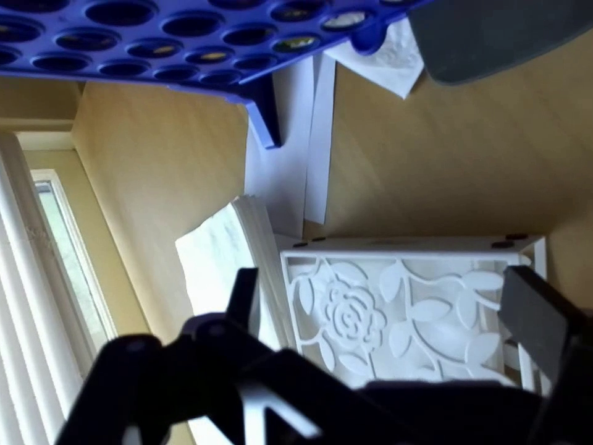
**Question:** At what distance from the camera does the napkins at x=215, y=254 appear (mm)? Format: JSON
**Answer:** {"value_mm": 401}

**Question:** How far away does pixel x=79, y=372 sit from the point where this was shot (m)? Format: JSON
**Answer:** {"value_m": 0.510}

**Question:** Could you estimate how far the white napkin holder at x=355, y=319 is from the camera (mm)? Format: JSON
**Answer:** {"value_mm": 297}

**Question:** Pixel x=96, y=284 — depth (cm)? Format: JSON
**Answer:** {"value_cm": 60.6}

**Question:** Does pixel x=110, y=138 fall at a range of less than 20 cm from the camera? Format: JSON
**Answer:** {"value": false}

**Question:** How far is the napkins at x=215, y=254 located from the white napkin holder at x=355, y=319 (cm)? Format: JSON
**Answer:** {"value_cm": 15.5}

